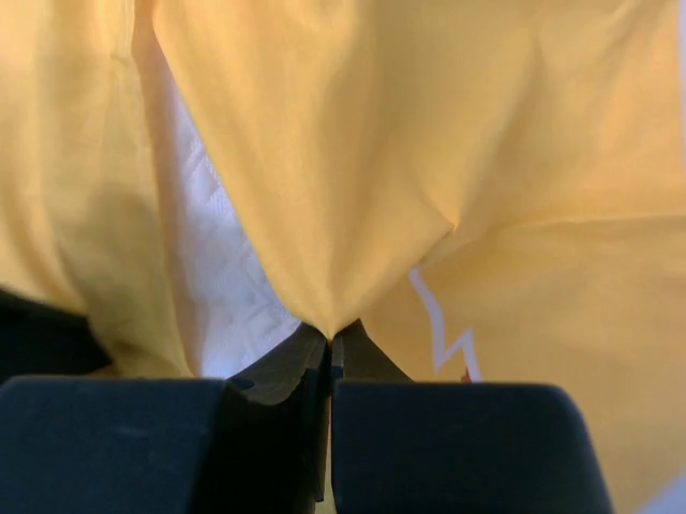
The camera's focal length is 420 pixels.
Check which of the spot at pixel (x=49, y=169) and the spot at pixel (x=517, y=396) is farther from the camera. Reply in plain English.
That's the spot at pixel (x=49, y=169).

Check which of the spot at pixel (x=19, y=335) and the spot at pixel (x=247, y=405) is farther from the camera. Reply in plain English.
That's the spot at pixel (x=19, y=335).

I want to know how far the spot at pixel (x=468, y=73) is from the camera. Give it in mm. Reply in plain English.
Estimated at 178 mm.

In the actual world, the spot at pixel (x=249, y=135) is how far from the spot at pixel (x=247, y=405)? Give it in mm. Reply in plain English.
Close to 160 mm.

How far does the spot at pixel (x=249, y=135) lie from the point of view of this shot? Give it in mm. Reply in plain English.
Roughly 182 mm from the viewpoint.

